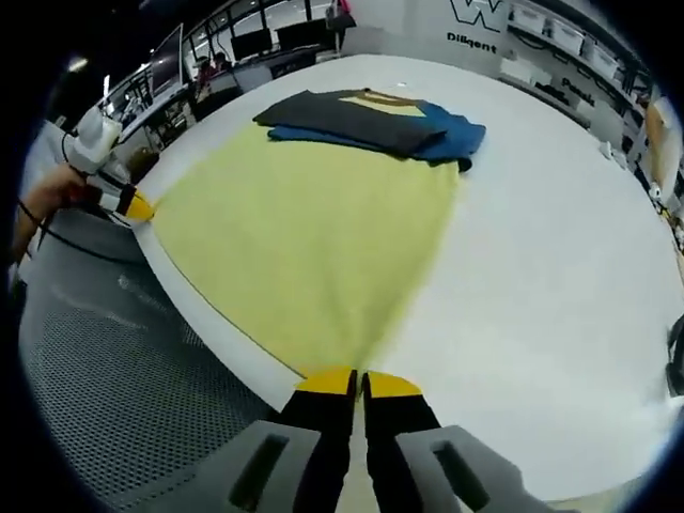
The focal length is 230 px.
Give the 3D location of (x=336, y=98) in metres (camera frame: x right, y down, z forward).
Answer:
(-0.032, -0.304, 0.322)

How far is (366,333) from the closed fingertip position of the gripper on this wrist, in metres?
0.017

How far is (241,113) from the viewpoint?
373 millimetres

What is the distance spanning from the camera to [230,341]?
0.459ft

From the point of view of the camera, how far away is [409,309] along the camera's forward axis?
0.472 feet

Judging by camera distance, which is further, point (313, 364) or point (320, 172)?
point (320, 172)

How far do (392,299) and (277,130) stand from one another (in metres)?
0.293

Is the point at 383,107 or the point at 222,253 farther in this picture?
the point at 383,107

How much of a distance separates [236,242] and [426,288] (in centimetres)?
16.3

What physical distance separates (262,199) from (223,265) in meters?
0.078

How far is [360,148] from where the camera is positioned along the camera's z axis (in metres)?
0.237

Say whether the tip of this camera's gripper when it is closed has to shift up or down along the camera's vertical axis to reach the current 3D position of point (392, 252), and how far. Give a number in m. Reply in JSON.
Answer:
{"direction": "up", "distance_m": 0.066}

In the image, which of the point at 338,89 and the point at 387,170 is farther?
the point at 338,89

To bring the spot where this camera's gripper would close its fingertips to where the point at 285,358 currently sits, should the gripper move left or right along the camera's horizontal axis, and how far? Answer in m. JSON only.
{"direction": "left", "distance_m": 0.055}

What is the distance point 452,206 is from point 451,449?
18.6 centimetres

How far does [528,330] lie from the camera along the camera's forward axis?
0.126 meters

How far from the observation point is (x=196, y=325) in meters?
0.146

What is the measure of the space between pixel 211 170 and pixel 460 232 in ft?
1.056

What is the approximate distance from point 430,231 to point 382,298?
0.069 metres

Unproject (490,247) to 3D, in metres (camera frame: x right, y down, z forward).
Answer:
(0.112, -0.017, 0.162)

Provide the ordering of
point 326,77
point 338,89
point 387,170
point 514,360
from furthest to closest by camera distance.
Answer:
point 326,77, point 338,89, point 387,170, point 514,360

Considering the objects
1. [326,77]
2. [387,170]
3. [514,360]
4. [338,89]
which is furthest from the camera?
[326,77]

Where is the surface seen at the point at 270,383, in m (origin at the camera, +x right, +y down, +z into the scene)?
(-0.054, 0.075, 0.125)

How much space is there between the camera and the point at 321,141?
251 millimetres

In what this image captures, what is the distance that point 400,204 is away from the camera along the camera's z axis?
18.8 cm

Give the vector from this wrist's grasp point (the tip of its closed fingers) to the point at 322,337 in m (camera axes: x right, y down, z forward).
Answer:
(-0.032, -0.011, 0.012)

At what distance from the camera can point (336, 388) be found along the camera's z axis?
3.46 inches
